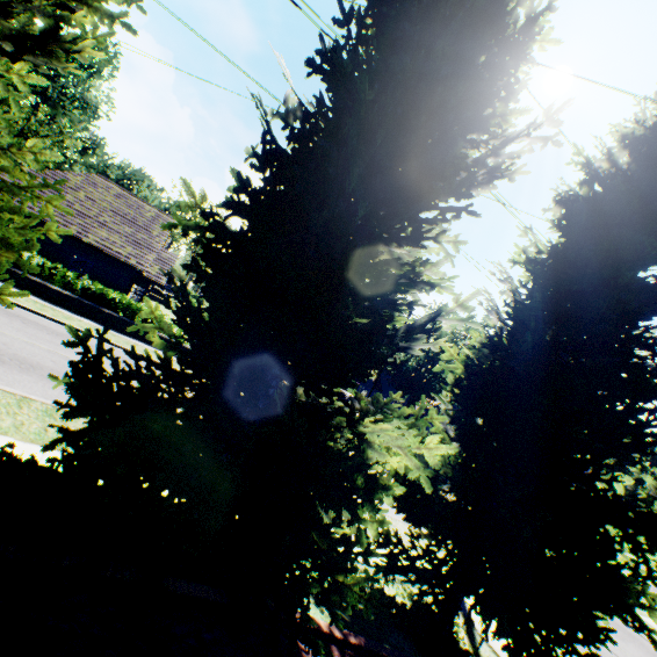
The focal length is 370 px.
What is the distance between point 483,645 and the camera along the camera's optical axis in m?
7.79

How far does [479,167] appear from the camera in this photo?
214 inches

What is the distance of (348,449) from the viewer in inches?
143

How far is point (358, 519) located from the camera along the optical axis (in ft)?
11.4

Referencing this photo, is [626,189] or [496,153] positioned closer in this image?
[496,153]

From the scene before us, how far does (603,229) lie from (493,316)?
8.74 ft

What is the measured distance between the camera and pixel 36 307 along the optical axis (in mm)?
15812

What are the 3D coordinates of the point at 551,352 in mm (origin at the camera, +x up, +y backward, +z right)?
(-481, -7613, 4537)

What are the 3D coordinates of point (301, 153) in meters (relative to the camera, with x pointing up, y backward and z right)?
(2.22, -4.67, -0.35)

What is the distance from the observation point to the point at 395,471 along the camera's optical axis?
724cm

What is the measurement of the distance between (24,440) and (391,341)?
6.73 m

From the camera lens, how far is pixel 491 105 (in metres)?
4.64

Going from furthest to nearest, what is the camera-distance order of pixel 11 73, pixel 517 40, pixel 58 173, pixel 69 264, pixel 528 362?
pixel 58 173 → pixel 69 264 → pixel 528 362 → pixel 517 40 → pixel 11 73

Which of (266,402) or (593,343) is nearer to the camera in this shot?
(266,402)

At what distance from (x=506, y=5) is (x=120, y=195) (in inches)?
1044

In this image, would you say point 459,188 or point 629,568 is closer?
point 459,188

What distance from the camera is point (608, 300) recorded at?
6151mm

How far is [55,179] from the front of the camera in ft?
72.7

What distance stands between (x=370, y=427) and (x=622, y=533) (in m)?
4.32

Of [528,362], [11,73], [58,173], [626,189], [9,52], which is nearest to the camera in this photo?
[11,73]

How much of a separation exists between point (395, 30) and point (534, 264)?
514cm

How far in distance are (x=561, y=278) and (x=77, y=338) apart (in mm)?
7898

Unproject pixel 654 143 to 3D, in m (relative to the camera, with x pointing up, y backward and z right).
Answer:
(3.50, -7.01, 6.15)
